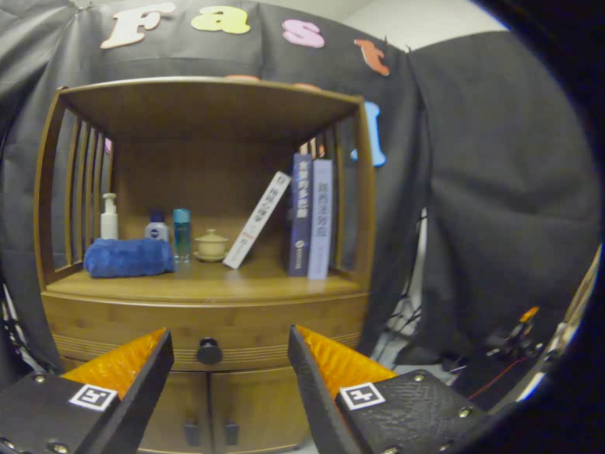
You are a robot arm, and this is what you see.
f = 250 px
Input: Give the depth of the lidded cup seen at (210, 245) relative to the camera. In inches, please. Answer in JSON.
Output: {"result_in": 21.8}
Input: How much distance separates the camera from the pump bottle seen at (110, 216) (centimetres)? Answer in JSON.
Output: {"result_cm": 46.3}
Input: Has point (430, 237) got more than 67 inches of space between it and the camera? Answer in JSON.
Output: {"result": false}
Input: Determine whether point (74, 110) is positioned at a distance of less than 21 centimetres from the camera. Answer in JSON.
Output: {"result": false}
